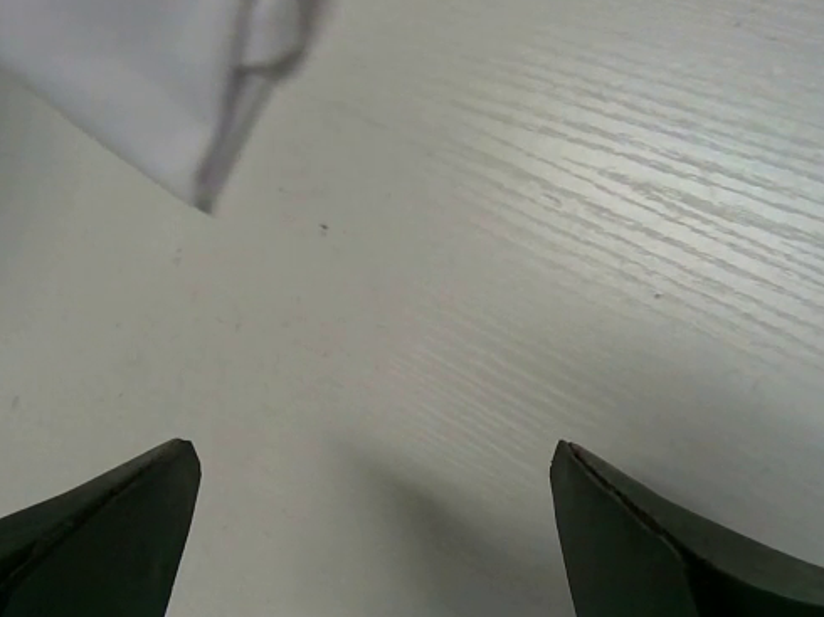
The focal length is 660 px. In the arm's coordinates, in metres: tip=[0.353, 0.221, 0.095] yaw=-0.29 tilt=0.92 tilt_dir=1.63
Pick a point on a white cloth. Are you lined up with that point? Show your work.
White cloth: pixel (158, 63)
Spot straight below the gripper: (479, 425)
Gap right in the image ≈ -0.134 m
Gap up in the image ≈ 0.141 m
Image right, in the arm's axes = (cos(yaw), sin(yaw)) = (cos(-0.29), sin(-0.29)) = (0.958, -0.286)
Image up, in the arm's axes = (-sin(yaw), cos(yaw)) = (0.286, 0.958)
Move = gap right × image right + gap up × image up = -0.134 × (0.958, -0.286) + 0.141 × (0.286, 0.958) = (-0.088, 0.173) m
Goal = tip + move = (0.353, 0.221) + (-0.088, 0.173) = (0.265, 0.394) m
Distance to move = √((-0.088)² + 0.173²) = 0.194 m
Lined up (within 0.02 m)? 0.194 ≥ 0.02, so no
